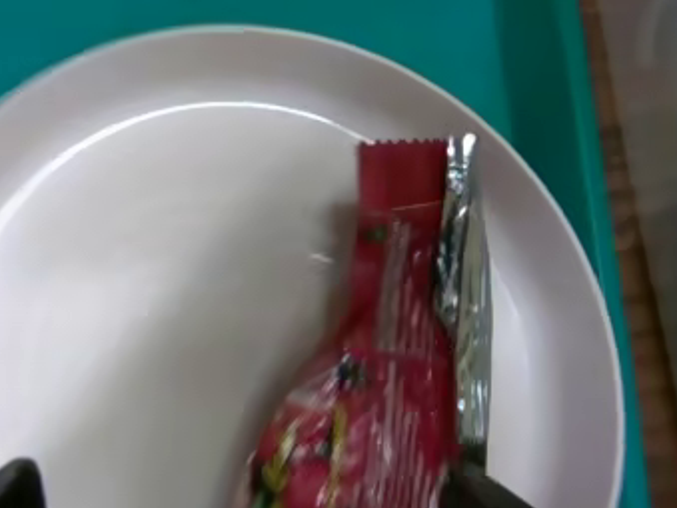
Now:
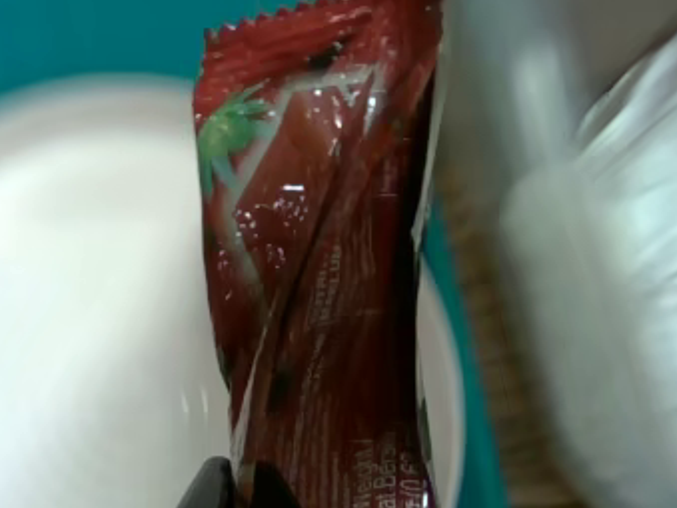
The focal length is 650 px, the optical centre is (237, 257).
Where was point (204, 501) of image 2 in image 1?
on the gripper
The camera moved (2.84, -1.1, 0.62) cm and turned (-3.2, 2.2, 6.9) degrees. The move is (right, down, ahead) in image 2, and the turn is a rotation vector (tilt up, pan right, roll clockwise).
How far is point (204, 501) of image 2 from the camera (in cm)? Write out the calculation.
In image 1: it moves with the camera, so can't triangulate
Depth by eye ~ 7.8 cm
